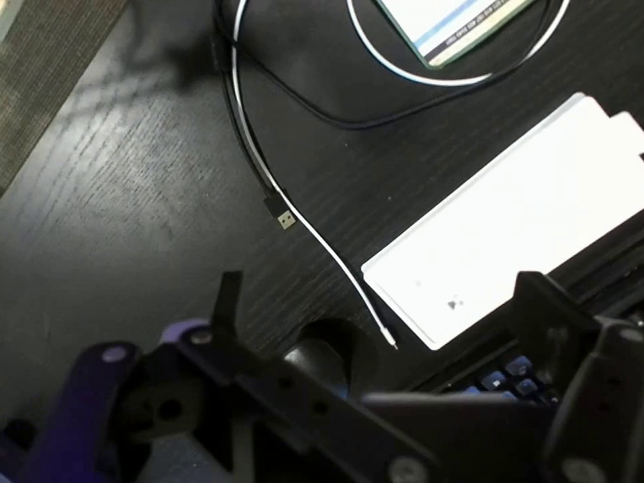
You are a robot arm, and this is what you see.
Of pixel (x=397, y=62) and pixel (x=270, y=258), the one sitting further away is pixel (x=270, y=258).
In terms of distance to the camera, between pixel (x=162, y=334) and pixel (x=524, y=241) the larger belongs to pixel (x=162, y=334).
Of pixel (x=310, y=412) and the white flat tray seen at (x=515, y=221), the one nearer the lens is pixel (x=310, y=412).
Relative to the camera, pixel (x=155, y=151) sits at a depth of 40.4 centimeters.
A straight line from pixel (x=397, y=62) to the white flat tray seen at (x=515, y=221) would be 15.1 centimeters long.
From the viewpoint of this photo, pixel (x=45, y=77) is 120.3 centimeters away.
